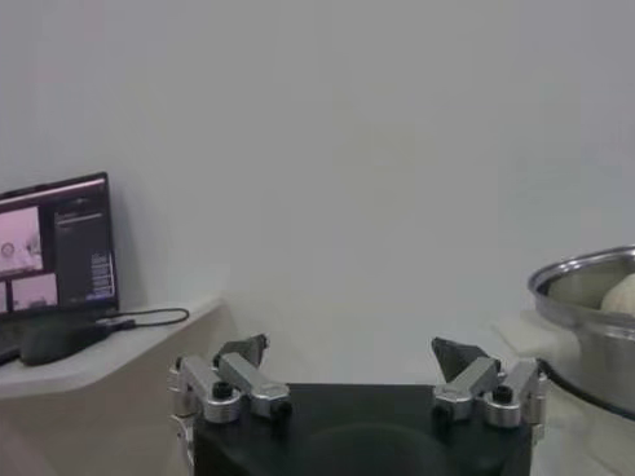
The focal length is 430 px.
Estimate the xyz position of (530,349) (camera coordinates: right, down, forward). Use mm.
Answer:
(164, 86, 319)

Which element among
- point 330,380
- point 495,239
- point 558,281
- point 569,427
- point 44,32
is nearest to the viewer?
point 569,427

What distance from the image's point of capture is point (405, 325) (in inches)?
28.10

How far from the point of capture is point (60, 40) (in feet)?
2.72

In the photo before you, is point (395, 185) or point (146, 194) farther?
point (146, 194)

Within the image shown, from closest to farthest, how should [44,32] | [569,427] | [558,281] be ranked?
[569,427] < [558,281] < [44,32]

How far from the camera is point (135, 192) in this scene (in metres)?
0.81

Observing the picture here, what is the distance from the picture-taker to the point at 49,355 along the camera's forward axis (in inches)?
20.04

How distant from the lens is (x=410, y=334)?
2.340 ft

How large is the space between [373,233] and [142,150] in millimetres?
455

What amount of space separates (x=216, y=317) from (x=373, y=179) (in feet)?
1.24

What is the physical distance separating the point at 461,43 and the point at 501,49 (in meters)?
0.06

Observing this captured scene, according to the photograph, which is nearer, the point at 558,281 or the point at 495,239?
the point at 558,281

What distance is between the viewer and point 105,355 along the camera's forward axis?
0.51m

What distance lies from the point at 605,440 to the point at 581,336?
0.08 metres

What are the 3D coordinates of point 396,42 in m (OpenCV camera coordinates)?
(0.130, -0.320, 0.690)

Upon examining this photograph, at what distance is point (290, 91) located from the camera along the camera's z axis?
0.73 metres

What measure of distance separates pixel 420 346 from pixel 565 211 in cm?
31.5

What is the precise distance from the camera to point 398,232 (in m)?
0.71

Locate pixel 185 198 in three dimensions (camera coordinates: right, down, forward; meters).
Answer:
(-0.241, -0.072, 0.790)

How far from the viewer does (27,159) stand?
0.86 metres

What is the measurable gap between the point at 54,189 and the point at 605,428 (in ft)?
2.96

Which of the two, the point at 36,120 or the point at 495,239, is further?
the point at 36,120
